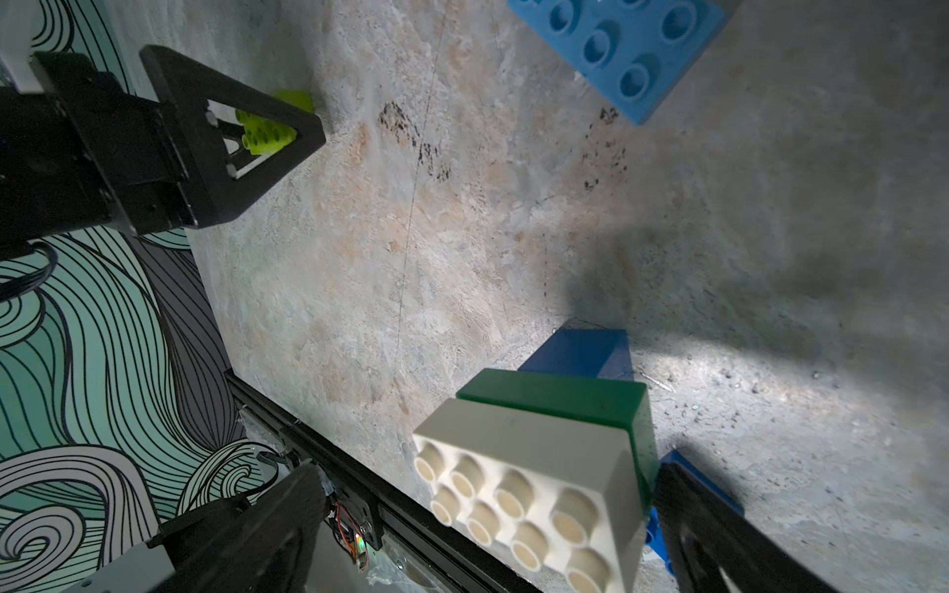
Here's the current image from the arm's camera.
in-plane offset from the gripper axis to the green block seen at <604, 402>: Right 35mm, up 18mm.
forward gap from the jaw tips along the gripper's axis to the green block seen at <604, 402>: 11mm.
